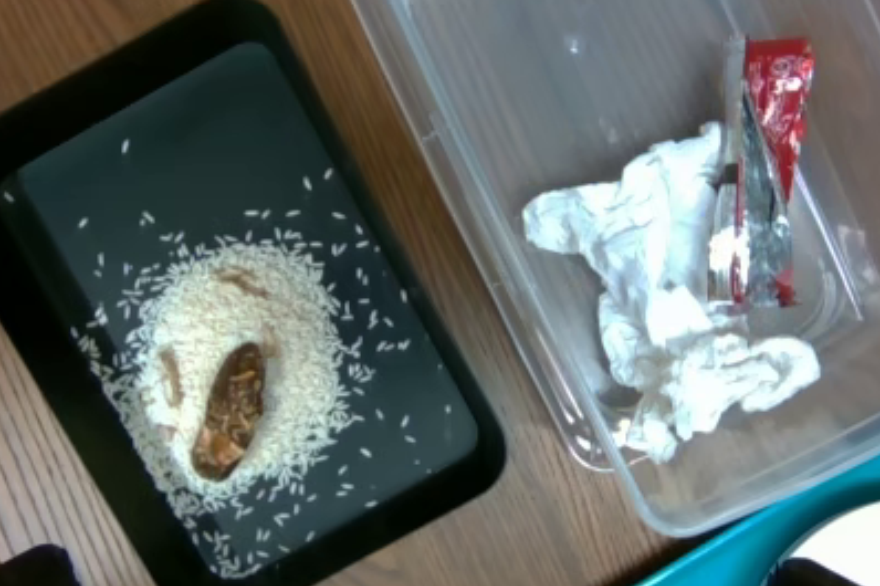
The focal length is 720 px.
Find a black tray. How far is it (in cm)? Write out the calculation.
Pixel: (197, 96)
Opposite edges: (81, 71), (351, 561)
Size in pixels = √((351 - 81)² + (561 - 71)²) = 559 px
Actual size ≈ 28.2 cm
Distance from the camera = focal length × actual size / size in pixels = 720 × 28.2 / 559 = 36.3 cm
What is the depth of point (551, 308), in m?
0.383
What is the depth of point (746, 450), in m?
0.391
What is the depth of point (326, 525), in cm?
38.9
